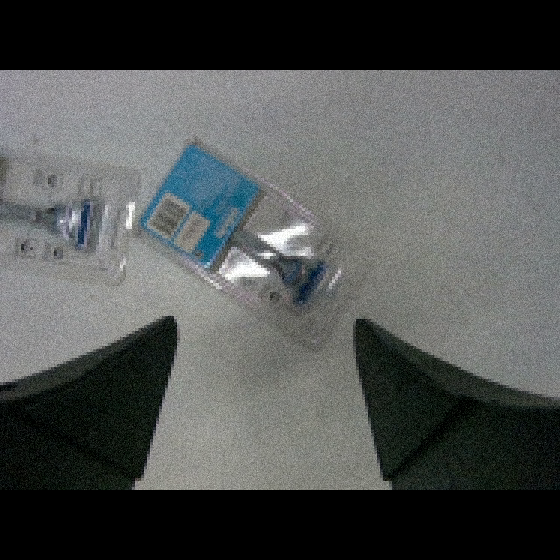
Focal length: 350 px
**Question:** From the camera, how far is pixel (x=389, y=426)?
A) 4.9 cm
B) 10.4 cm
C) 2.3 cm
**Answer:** B

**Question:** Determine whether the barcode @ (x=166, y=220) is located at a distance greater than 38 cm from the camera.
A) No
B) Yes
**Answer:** A

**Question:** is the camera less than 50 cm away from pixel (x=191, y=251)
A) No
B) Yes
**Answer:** B

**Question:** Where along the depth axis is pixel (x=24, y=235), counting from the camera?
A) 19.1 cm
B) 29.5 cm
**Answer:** B

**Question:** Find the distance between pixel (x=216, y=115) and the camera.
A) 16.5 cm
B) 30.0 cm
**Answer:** B

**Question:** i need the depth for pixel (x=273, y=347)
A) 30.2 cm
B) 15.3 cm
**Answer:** A

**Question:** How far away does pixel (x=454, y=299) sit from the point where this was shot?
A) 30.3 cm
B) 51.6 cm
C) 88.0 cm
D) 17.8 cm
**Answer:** A

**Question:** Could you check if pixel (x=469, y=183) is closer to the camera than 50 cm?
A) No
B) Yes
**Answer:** B

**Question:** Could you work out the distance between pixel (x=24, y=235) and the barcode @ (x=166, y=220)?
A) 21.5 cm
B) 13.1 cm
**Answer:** B

